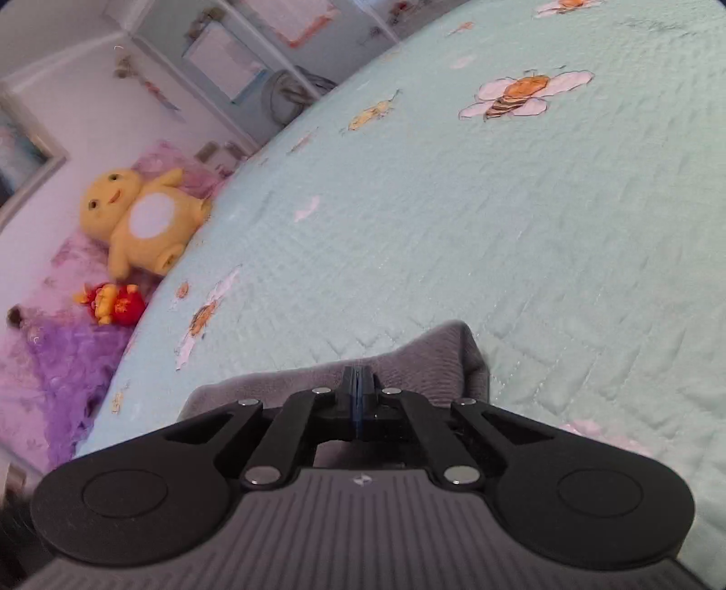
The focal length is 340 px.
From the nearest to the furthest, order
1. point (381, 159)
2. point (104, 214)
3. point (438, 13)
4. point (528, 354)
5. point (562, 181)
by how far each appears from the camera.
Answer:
point (528, 354) < point (562, 181) < point (381, 159) < point (104, 214) < point (438, 13)

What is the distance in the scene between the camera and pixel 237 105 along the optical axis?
2.113 meters

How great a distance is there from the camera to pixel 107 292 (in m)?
1.041

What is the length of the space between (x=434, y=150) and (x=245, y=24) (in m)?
2.285

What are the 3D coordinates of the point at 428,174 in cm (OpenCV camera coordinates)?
(5.4, -10.4, 27.6)

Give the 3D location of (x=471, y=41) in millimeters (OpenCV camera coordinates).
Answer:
(194, -460, 467)

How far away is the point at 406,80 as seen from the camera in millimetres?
546

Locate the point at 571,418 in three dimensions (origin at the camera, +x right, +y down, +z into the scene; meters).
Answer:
(0.075, 0.045, 0.101)

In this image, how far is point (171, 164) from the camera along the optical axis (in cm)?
154.9

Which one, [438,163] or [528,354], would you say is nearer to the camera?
[528,354]

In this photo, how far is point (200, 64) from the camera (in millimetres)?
1836

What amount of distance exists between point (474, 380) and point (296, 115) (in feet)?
8.151

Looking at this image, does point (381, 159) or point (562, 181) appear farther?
point (381, 159)

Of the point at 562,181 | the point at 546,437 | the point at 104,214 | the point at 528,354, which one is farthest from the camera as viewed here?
the point at 104,214

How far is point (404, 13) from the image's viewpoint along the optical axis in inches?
59.01

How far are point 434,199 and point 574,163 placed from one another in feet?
0.359

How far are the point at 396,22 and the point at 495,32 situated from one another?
1637 millimetres

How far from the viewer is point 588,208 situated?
0.145 meters

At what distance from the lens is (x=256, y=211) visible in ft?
2.144

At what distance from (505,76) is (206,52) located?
2450 mm

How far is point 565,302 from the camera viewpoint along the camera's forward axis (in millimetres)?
130

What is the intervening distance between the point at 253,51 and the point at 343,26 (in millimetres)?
642
